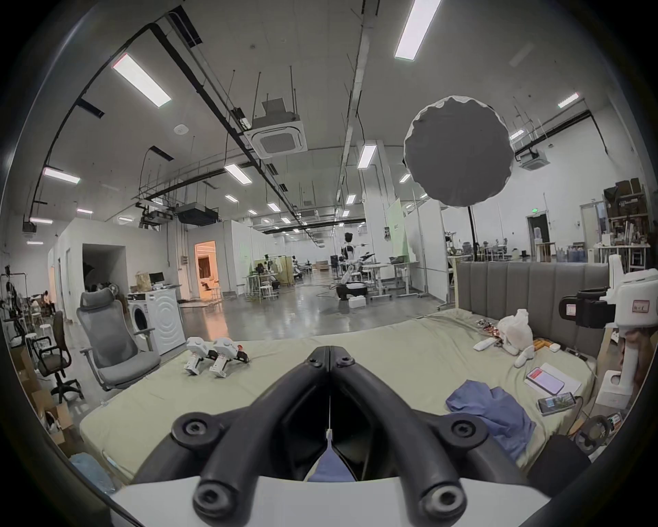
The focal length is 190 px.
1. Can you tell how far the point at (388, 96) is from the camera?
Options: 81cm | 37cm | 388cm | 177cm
388cm
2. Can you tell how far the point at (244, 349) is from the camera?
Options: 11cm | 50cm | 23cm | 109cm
109cm
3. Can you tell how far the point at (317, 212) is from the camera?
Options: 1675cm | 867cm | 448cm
867cm
